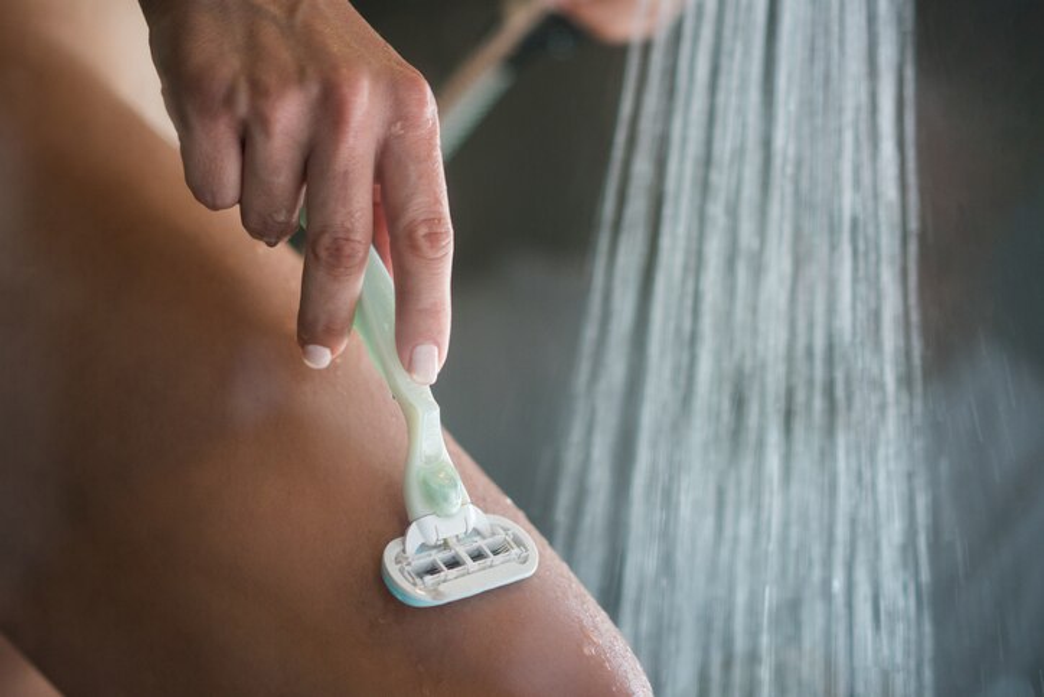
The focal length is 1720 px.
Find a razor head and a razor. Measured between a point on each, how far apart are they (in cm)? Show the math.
Razor head: pixel (460, 564), depth ≈ 49.6 cm
Razor: pixel (433, 487), depth ≈ 49.9 cm
Difference across the image ≈ 2.4 cm
Depth difference = 49.9 − 49.6 = 0.3 cm
Distance = √(difference across the image² + depth difference²) = √(2.4² + 0.3²) = 2.4 cm
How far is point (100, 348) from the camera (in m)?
0.52
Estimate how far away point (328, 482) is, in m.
0.51
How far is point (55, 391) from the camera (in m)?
0.51
